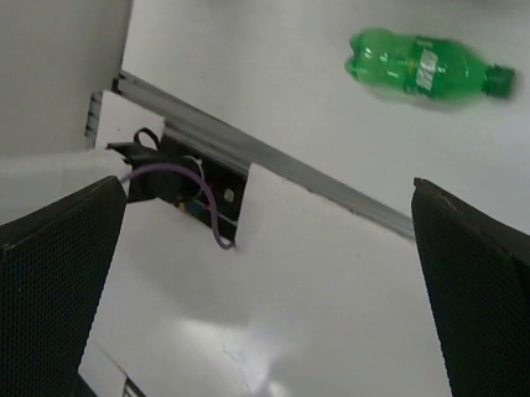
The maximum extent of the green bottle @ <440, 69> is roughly 16 cm.
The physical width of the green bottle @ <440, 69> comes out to 6 cm.
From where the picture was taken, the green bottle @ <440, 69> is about 45 cm away.
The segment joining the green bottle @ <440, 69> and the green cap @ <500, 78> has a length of 6 cm.
